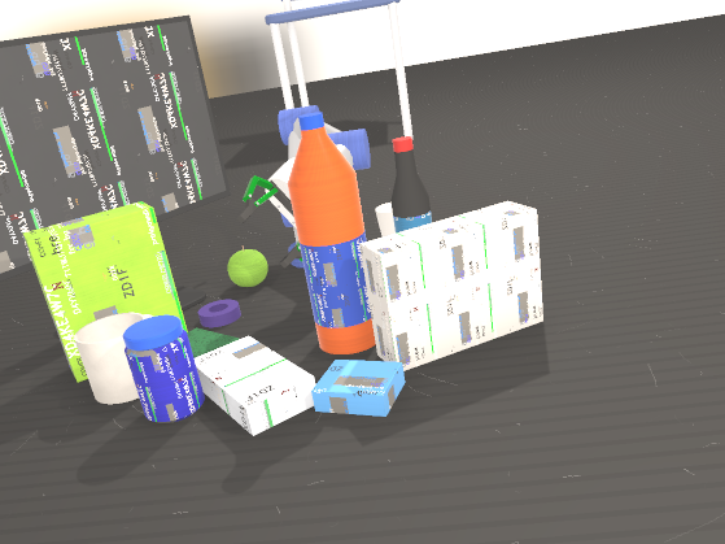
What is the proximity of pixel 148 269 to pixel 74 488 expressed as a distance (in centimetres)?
34.8

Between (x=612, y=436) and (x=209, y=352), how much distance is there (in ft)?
1.655

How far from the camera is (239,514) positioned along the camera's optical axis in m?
0.632

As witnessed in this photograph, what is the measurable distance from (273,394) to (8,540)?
0.296 meters

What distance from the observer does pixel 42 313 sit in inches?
49.18

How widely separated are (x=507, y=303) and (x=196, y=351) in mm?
421

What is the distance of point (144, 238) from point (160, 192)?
0.244 m

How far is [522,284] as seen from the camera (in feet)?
2.880

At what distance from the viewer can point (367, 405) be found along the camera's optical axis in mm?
753

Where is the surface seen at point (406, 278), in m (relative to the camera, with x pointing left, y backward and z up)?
(-0.053, -0.805, -0.008)

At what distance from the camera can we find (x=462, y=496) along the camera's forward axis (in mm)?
610

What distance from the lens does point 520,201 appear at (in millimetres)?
1439

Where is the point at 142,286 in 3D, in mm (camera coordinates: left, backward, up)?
(317, -969, -21)

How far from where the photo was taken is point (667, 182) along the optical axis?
1406 millimetres

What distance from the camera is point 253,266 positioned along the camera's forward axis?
3.854 ft

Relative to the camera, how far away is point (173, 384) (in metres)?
0.789

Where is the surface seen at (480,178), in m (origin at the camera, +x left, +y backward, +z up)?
(-0.290, -1.676, 0.228)

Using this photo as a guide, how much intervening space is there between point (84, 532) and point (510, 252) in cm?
57.3
